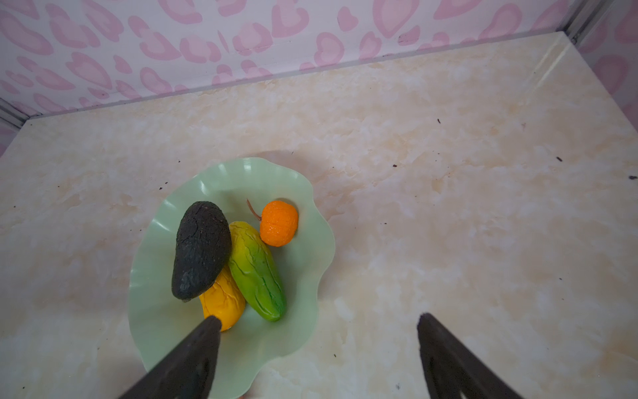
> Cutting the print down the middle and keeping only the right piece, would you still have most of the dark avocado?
No
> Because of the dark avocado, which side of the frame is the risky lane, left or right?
Left
